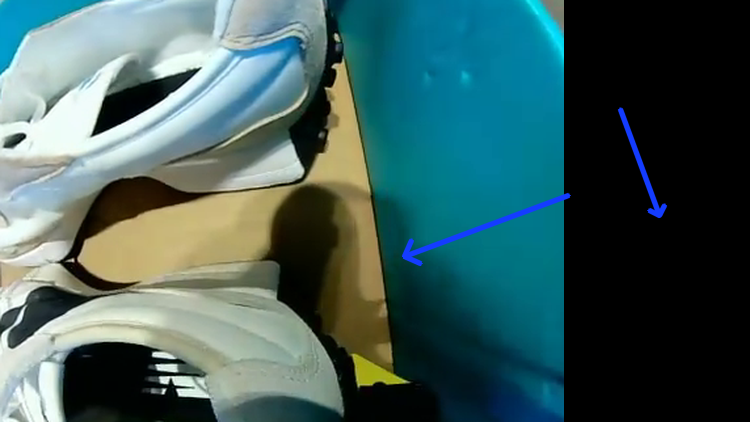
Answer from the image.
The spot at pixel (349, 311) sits 149 millimetres from the camera.
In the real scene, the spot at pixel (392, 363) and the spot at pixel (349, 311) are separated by 47 millimetres, point to point.
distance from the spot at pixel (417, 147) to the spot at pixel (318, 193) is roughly 71 millimetres
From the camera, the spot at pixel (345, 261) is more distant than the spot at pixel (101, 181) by 62 millimetres.
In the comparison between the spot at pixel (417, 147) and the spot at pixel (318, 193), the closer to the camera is the spot at pixel (417, 147).
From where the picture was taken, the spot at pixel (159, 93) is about 127 millimetres away.
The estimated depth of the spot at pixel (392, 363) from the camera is 142 millimetres.
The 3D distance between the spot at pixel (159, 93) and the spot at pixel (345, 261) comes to 141 millimetres.
